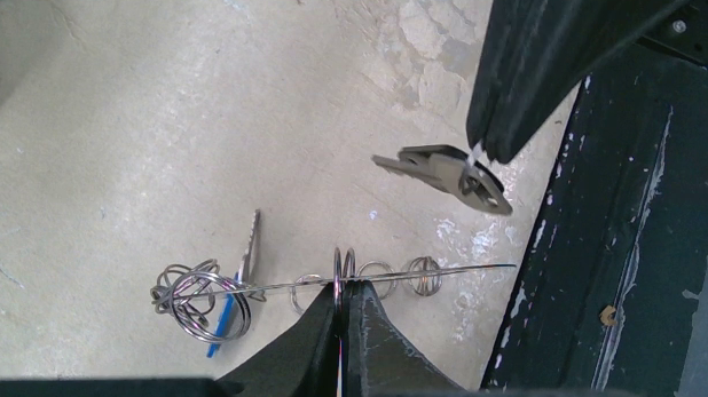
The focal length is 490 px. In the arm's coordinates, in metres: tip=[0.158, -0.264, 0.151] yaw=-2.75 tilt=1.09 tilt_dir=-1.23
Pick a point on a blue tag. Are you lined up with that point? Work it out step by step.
Blue tag: at (217, 335)
Spot straight below the gripper: (335, 308)
Offset right in the image ~ -0.064 m
Offset up in the image ~ -0.016 m
Image right, in the arm's axes = (cos(yaw), sin(yaw)) = (cos(-2.75), sin(-2.75)) = (-0.924, -0.382)
Image up, in the arm's axes = (-sin(yaw), cos(yaw)) = (0.382, -0.924)
Move = offset right * image right + offset up * image up = -0.064 * (-0.924, -0.382) + (-0.016) * (0.382, -0.924) = (0.053, 0.039) m
Target = tip + move = (0.158, -0.264) + (0.053, 0.039) = (0.211, -0.225) m
Length of the move = sqrt(0.053**2 + 0.039**2) = 0.066 m
Lined up (within 0.02 m)? 0.066 >= 0.02, so no
